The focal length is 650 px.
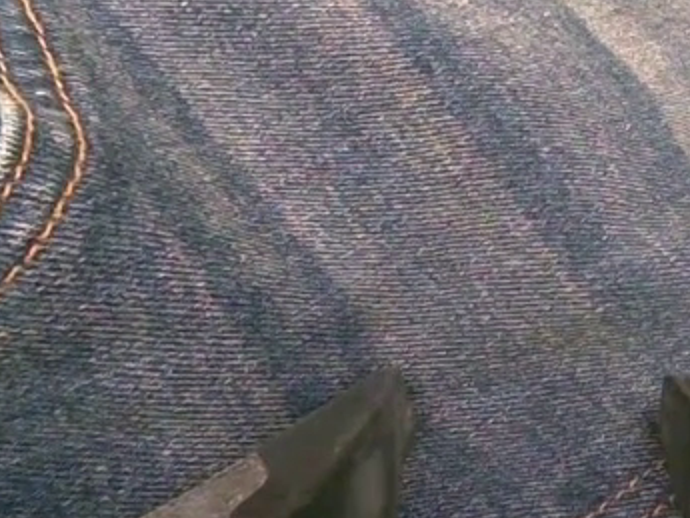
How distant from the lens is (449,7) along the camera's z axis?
12.7cm

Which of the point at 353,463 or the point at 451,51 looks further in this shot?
the point at 451,51

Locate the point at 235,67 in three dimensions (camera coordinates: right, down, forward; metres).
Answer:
(-0.019, -0.034, 0.122)

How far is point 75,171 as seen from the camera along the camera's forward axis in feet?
0.354

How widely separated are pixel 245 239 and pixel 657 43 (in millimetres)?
96

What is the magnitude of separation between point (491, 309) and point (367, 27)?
5.7 cm

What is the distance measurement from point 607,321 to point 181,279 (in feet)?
0.236

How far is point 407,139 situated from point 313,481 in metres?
0.068

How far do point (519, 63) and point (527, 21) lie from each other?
0.011 m

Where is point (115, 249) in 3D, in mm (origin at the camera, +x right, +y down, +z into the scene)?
(-34, -1, 106)

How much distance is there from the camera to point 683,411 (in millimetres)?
88

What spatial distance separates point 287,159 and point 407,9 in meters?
0.038

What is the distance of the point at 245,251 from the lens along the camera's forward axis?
0.356ft

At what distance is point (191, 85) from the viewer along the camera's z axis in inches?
4.74

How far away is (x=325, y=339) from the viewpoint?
0.104 metres

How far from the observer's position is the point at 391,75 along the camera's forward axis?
0.398 ft

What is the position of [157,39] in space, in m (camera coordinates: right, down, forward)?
(-0.032, -0.038, 0.122)

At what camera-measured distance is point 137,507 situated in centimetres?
9.4

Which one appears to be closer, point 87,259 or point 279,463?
point 279,463

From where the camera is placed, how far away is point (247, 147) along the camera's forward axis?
0.383 ft
